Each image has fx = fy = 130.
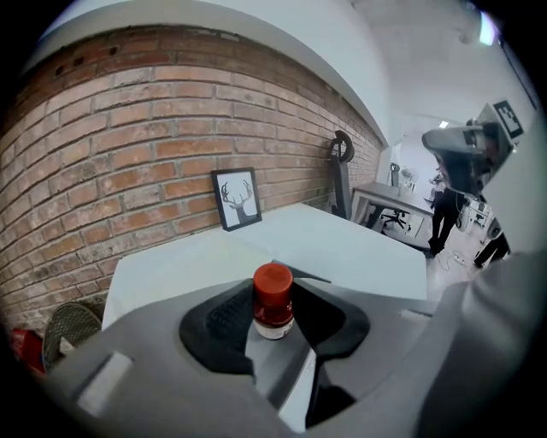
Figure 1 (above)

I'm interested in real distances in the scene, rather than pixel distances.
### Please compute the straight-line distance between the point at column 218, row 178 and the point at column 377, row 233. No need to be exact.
That's roughly 61 cm.

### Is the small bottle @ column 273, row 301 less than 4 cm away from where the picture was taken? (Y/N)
N

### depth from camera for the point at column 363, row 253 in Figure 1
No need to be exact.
The depth is 33 cm.

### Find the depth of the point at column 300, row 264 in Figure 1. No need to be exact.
Depth: 30 cm.

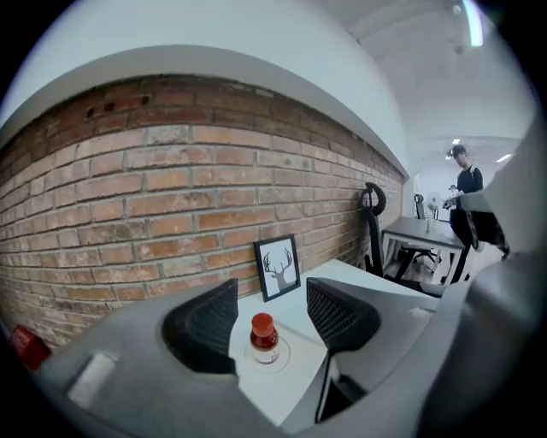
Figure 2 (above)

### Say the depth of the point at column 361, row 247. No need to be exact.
The point at column 361, row 247 sits about 83 cm away.

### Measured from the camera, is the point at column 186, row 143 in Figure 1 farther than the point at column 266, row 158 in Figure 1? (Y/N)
N

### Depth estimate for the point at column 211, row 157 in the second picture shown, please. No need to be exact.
Approximately 31 cm.

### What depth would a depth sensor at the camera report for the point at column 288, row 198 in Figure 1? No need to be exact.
The point at column 288, row 198 in Figure 1 sits about 64 cm away.

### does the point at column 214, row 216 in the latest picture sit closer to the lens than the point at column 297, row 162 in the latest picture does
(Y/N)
Y

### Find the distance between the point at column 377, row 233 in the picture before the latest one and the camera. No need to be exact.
It's 42 cm away.

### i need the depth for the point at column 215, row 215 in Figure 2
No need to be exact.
About 34 cm.

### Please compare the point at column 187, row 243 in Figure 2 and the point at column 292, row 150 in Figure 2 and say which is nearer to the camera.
The point at column 187, row 243 in Figure 2.

